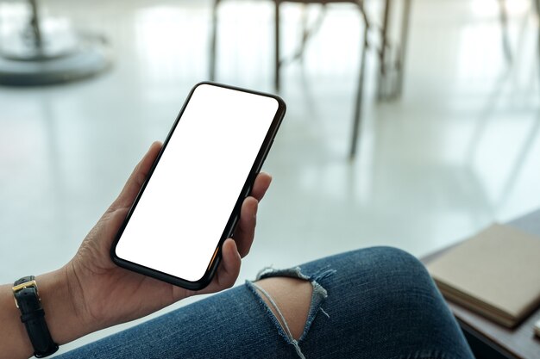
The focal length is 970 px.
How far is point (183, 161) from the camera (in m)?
0.74
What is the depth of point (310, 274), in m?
0.73
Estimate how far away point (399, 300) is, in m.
0.72
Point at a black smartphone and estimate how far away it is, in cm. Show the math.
Location: (198, 185)
Endpoints: (148, 275), (250, 90)
Span in the image = √((250 − 148)² + (275 − 90)²) = 211 px
Actual span ≈ 15.7 cm
Distance = focal length × actual span ÷ span in the image = 970 × 15.7 ÷ 211 = 72.2 cm
